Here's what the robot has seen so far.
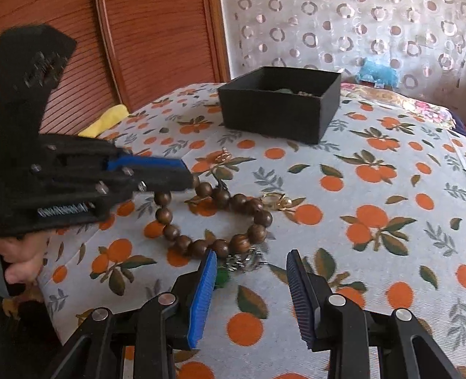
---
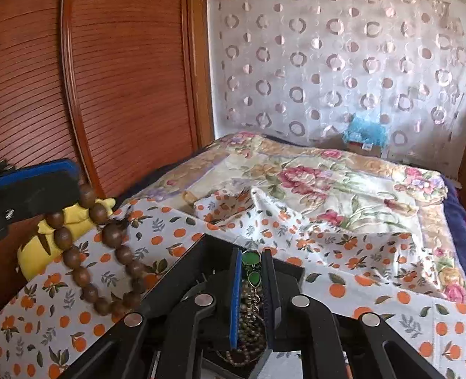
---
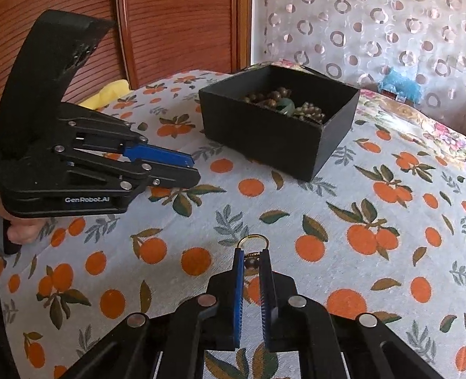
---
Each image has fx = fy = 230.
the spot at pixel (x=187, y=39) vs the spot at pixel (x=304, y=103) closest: The spot at pixel (x=304, y=103)
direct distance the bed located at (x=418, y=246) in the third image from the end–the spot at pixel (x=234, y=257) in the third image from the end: 0.14 m
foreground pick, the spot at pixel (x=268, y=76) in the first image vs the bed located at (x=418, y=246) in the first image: The bed located at (x=418, y=246) in the first image
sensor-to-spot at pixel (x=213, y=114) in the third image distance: 0.21 m
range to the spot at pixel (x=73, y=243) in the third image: 0.16 m
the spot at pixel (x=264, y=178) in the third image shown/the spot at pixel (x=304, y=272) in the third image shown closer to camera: The spot at pixel (x=304, y=272) in the third image shown
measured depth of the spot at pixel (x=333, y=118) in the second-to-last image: 1.77 m
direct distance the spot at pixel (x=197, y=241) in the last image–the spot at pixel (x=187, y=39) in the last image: 1.12 m
